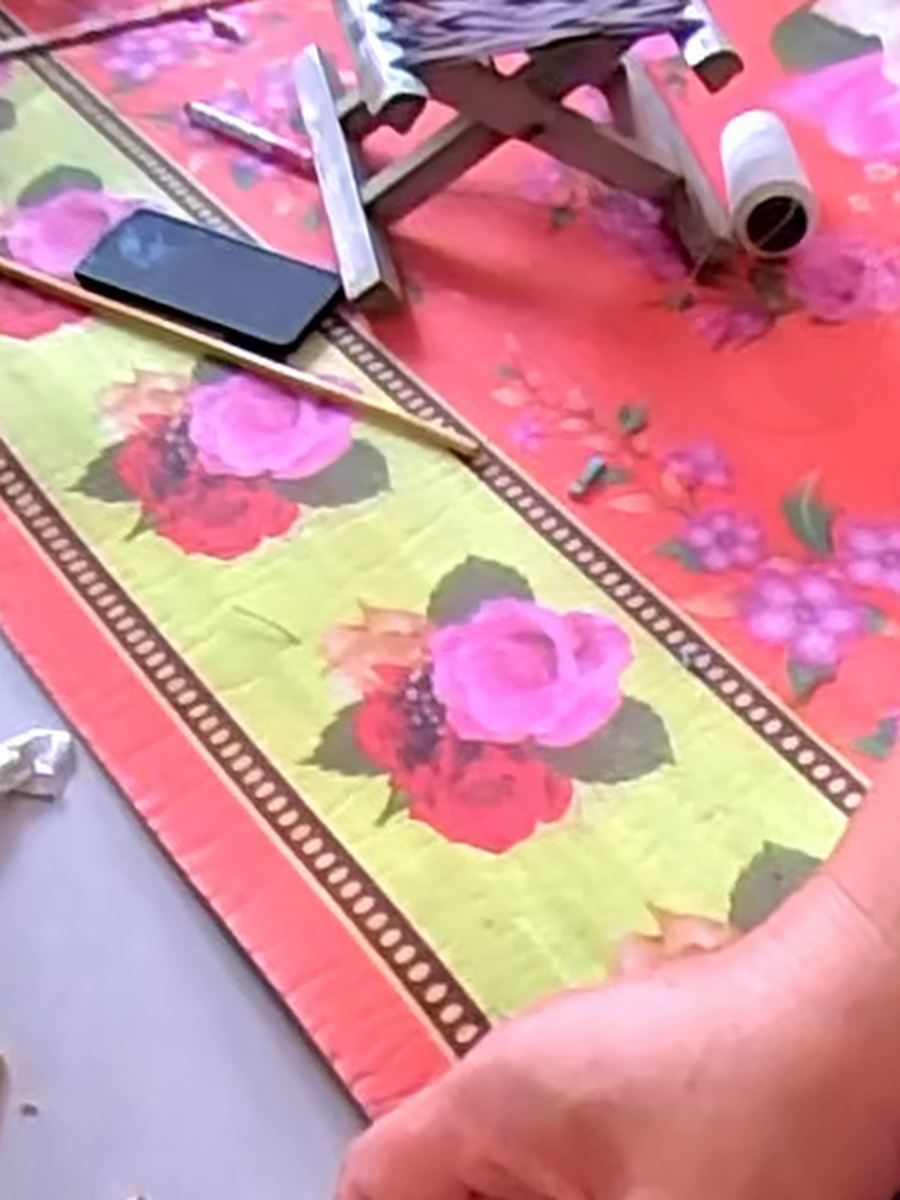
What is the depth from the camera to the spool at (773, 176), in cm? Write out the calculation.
Edges: (753, 110), (781, 260)
Physical size across the line of sight: about 10.1 cm
Size in the image = sqrt((781 - 753)^2 + (260 - 110)^2) = 153 px
Focal length: about 1450 px
Depth = focal length * physical size / size in the image = 1450 * 10.1 / 153 = 95.7 cm
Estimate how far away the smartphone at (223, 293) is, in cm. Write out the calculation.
Edges: (95, 242), (323, 322)
Physical size across the line of sight: about 15.5 cm
Size in the image = sqrt((323 - 95)^2 + (322 - 242)^2) = 242 px
Depth = focal length * physical size / size in the image = 1450 * 15.5 / 242 = 92.9 cm
